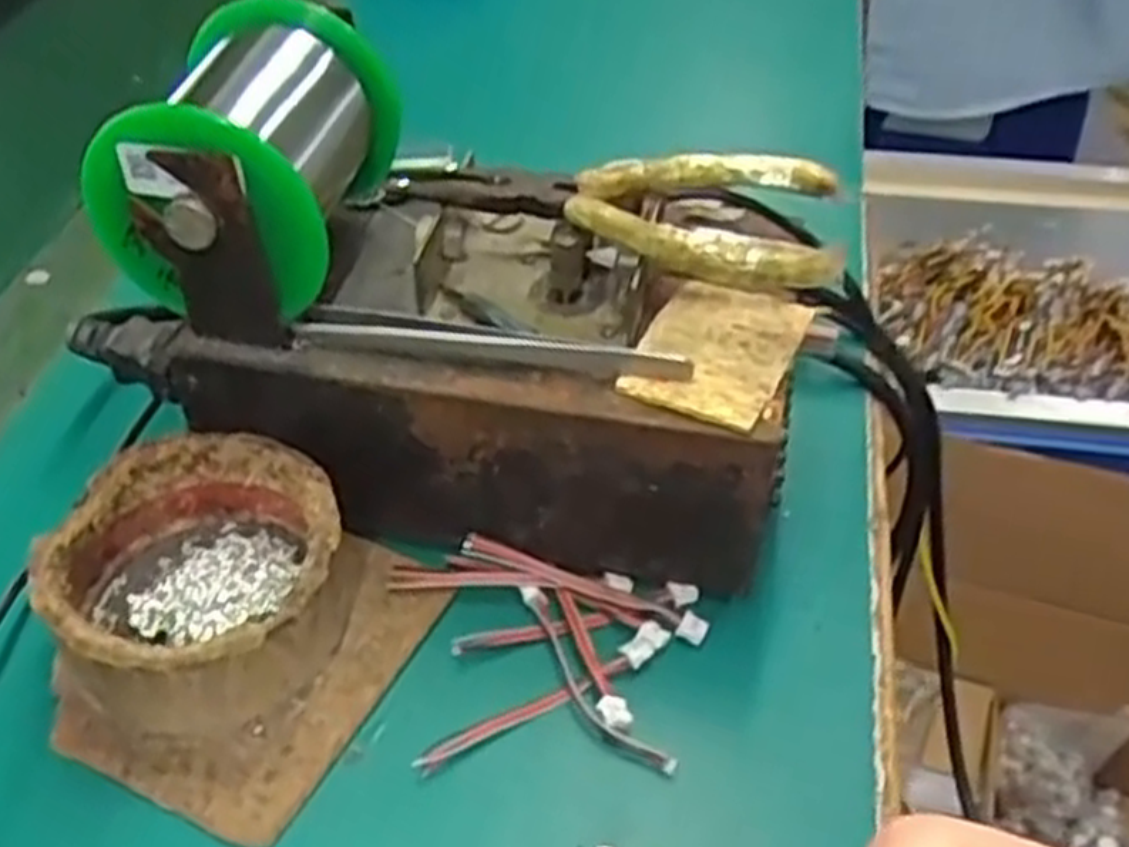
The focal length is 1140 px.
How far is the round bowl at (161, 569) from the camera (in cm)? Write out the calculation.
Edges: (31, 551), (336, 551)
Actual span ~ 8.9 cm
Apparent span = 336 - 31 = 305 px
Depth = focal length * actual span / apparent span = 1140 * 8.9 / 305 = 33.3 cm
